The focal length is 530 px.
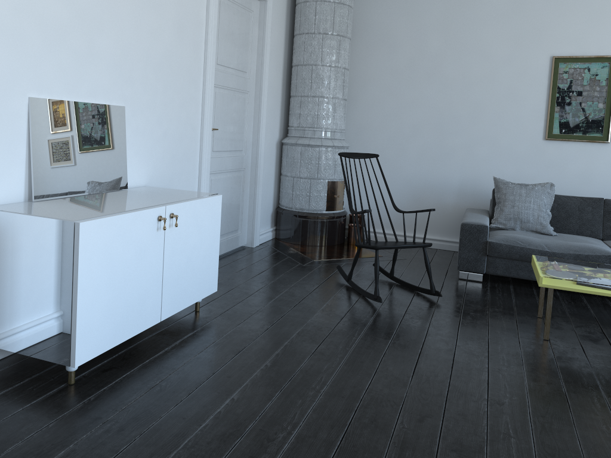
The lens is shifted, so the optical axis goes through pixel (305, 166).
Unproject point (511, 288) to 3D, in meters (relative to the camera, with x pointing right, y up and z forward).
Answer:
(1.67, -0.99, 4.26)

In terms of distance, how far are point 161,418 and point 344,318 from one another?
147 cm

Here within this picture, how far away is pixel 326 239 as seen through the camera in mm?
5340

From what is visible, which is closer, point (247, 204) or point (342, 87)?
point (247, 204)

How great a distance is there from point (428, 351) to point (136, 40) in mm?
2502

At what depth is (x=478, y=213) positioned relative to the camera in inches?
192

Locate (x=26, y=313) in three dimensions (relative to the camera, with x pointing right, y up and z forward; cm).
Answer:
(-120, -63, 225)

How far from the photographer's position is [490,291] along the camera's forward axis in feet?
13.4

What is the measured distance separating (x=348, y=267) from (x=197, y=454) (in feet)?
9.23

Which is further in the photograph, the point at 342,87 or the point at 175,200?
the point at 175,200

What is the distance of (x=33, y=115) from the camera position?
2.54 meters

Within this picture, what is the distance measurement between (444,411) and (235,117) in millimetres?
3081

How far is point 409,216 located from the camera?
5.65 metres

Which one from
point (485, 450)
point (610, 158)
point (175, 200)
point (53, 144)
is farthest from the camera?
point (175, 200)

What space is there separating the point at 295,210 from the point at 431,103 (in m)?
1.82

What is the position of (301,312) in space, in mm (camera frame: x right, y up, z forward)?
(-25, -935, 3367)

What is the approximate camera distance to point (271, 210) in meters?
5.51

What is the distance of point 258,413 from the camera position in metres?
2.14

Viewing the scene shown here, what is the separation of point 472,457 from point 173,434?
1109mm

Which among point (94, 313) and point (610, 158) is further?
point (610, 158)

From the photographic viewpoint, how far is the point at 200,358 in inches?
103

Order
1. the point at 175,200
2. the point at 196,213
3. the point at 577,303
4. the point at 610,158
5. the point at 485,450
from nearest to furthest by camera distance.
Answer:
the point at 485,450 < the point at 196,213 < the point at 577,303 < the point at 610,158 < the point at 175,200

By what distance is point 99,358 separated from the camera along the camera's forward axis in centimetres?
254
